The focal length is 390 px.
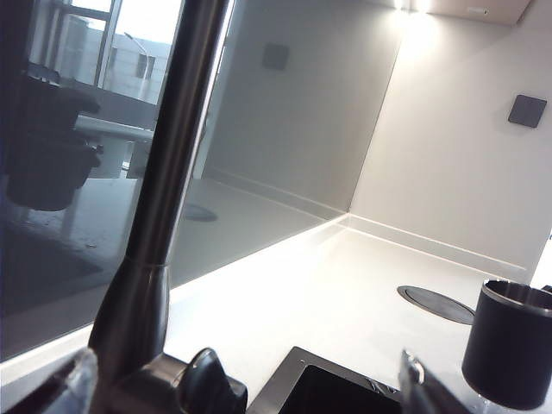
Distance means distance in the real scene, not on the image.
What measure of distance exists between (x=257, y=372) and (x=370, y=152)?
1079 mm

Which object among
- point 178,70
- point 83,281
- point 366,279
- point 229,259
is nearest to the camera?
point 178,70

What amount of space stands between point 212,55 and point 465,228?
126.5 centimetres

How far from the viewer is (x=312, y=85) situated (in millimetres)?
667

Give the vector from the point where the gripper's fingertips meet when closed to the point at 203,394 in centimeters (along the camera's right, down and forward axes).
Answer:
(-2.1, 3.3, 5.4)

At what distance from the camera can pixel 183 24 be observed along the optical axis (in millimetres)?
194

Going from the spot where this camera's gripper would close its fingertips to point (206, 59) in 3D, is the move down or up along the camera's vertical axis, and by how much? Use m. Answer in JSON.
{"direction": "up", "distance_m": 0.112}

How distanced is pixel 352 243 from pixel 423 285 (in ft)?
0.963

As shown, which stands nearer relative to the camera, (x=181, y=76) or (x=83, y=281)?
(x=181, y=76)

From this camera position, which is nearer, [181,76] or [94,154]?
[181,76]

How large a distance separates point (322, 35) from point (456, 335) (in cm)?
54.5

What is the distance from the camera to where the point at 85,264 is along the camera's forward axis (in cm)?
29.2

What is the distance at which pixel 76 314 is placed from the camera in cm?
29.7

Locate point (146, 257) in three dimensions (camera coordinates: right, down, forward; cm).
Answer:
(-7.3, 2.6, 20.9)

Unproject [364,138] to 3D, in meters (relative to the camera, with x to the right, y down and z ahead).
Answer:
(0.255, -0.220, 1.235)

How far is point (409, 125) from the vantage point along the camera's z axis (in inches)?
51.89

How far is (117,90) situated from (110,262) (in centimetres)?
13.6

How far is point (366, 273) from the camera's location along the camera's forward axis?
881 mm

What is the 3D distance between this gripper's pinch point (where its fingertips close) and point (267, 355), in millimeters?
367

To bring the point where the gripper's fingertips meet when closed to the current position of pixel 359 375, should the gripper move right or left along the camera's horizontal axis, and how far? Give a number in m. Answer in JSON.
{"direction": "right", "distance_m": 0.093}

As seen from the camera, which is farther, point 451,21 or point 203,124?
point 451,21

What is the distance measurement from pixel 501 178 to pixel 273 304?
993mm

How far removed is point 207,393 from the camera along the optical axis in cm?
15.2

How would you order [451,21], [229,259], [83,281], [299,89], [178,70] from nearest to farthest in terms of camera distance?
[178,70] → [83,281] → [229,259] → [299,89] → [451,21]

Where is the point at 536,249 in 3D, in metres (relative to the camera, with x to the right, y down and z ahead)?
(0.787, 0.130, 1.226)

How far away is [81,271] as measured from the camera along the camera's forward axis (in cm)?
29.0

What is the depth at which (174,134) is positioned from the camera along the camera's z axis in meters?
0.198
